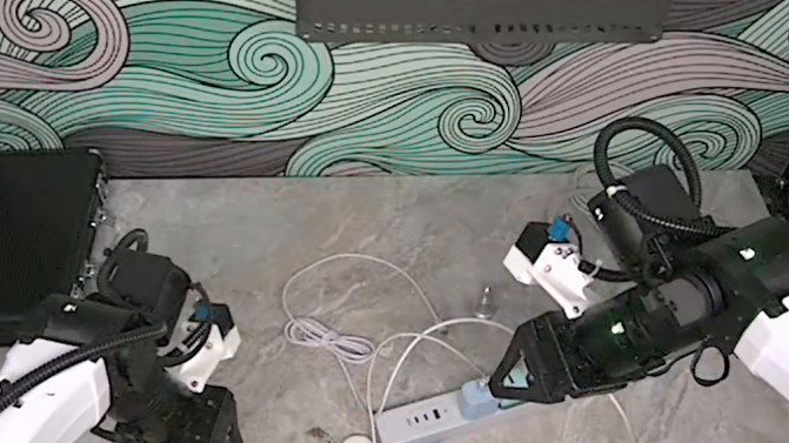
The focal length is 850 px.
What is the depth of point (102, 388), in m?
0.581
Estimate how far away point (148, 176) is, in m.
1.247
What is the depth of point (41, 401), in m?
0.535
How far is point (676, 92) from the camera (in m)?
1.169
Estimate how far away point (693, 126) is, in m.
1.213
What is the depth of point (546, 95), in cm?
117.1
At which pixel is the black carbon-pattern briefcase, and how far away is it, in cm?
(5, 245), 109.0 cm
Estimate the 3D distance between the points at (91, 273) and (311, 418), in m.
0.349
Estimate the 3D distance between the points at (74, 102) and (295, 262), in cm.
37.6
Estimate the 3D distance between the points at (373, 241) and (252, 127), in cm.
23.8
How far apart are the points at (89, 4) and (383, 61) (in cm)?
37.8
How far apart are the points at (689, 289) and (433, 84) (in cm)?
67.1
